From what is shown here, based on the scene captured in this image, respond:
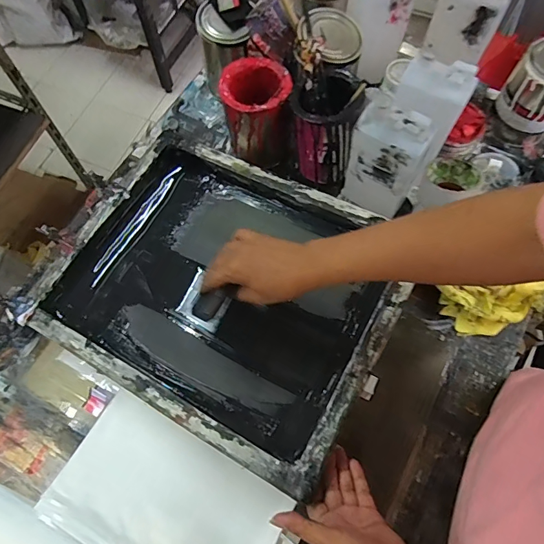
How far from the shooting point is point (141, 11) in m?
1.571

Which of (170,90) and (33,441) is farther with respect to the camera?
(170,90)

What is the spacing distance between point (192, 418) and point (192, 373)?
7.4cm

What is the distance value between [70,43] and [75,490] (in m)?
2.263

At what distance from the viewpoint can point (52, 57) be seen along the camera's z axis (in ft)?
6.766

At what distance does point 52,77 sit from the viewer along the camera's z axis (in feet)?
6.688

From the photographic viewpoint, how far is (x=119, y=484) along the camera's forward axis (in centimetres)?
56.5

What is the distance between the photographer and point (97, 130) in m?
1.740

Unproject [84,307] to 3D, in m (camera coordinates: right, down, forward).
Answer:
(-0.297, 0.056, 0.648)

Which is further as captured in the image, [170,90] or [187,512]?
[170,90]

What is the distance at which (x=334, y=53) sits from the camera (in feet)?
2.086

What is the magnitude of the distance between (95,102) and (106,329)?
4.618 ft

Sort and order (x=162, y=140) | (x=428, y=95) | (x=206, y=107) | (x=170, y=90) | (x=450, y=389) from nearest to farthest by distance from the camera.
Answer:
(x=428, y=95), (x=450, y=389), (x=162, y=140), (x=206, y=107), (x=170, y=90)

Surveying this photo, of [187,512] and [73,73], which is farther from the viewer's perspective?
[73,73]

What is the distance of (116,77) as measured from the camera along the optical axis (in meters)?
1.801

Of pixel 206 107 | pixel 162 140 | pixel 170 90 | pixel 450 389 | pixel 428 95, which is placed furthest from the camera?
pixel 170 90

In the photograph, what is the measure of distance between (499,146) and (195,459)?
755mm

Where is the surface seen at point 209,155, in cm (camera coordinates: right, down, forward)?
(-10.9, -20.1, 70.6)

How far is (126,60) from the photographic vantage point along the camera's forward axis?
82.44 inches

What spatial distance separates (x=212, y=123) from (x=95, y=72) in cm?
163.8

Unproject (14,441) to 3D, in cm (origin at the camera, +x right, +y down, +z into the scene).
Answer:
(-37.4, 24.6, 59.4)

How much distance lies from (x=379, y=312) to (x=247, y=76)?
41.6 cm

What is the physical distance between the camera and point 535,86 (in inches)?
25.78
